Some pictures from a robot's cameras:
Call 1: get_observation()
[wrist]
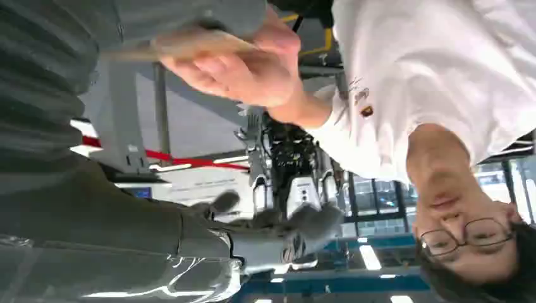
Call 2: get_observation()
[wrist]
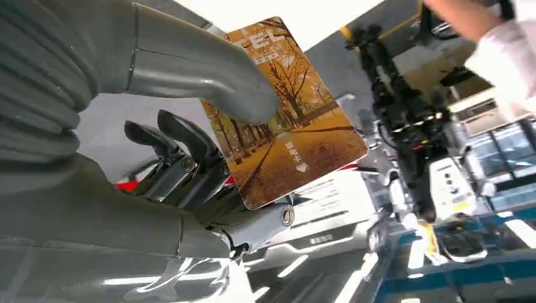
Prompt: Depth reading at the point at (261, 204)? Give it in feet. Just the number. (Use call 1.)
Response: 6.3

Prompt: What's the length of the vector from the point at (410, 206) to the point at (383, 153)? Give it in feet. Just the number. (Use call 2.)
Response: 1.3

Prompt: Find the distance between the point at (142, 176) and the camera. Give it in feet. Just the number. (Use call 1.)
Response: 4.3

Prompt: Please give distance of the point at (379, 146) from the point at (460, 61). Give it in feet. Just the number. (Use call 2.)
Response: 4.1

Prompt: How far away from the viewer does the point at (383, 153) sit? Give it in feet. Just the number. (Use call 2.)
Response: 6.1

